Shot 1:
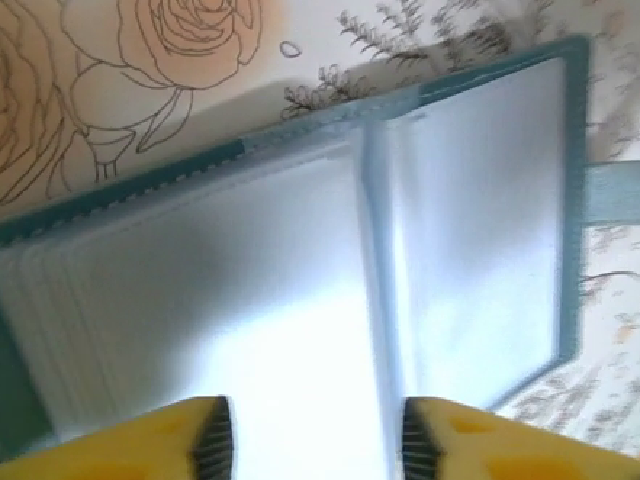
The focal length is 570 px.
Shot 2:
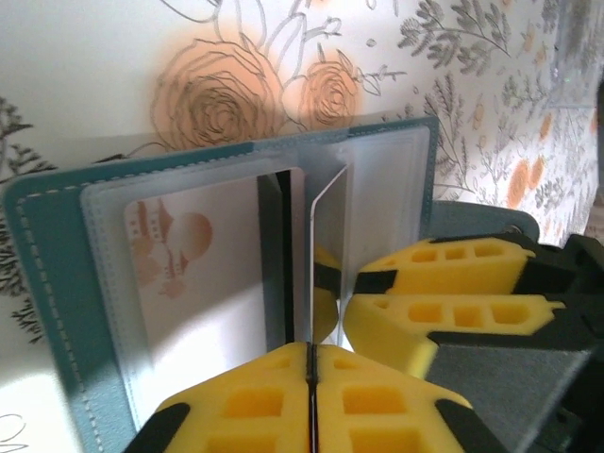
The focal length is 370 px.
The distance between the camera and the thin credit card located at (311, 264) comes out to 0.12 m.
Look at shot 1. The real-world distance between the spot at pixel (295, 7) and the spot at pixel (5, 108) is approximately 0.05 m.
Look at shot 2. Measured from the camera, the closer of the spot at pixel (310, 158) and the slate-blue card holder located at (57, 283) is the slate-blue card holder located at (57, 283).
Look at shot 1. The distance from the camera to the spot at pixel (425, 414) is 0.08 m.
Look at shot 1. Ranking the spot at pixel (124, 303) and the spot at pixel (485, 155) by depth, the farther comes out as the spot at pixel (485, 155).
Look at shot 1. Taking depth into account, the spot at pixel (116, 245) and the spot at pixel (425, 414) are 0.05 m apart.
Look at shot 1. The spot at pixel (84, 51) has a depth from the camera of 0.09 m.
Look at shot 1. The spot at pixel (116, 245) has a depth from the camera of 0.09 m.
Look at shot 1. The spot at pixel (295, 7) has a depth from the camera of 0.10 m.
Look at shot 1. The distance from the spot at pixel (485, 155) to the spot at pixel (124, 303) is 0.09 m.
